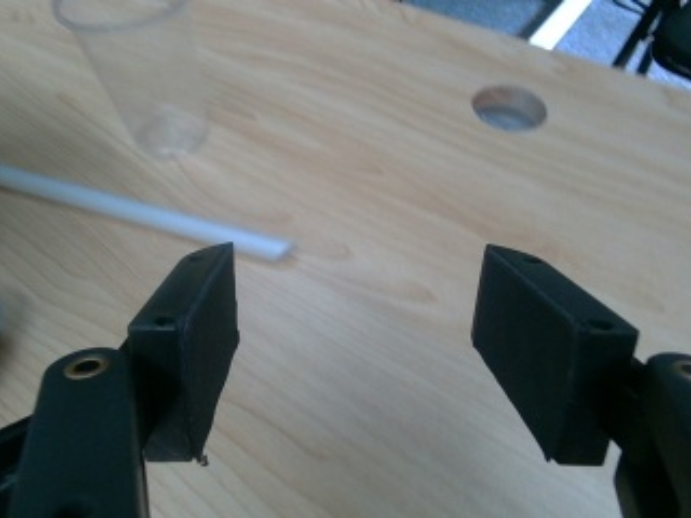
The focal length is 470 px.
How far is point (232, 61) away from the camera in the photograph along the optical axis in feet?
1.180

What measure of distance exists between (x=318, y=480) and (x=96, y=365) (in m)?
0.150

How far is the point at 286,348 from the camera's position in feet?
0.742

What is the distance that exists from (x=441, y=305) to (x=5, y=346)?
0.720 ft

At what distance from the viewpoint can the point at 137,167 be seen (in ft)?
0.959

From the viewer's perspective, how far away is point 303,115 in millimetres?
323

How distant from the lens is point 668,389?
65 mm

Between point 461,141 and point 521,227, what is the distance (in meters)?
0.075

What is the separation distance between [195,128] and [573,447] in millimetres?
276

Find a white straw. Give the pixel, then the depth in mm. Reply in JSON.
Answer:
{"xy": [124, 206], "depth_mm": 271}

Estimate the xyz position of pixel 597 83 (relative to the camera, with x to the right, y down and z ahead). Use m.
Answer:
(0.179, -0.126, 0.347)

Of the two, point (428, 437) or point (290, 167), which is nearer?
point (428, 437)

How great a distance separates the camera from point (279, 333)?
9.07 inches

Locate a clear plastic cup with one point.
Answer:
(139, 76)

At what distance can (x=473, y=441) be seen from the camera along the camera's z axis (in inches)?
8.06

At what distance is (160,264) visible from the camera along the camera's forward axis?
25.1 centimetres

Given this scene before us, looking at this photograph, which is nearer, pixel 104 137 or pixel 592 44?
pixel 104 137

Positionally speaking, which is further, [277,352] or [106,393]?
[277,352]

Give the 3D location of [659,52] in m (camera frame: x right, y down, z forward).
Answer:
(0.463, -0.305, 0.727)
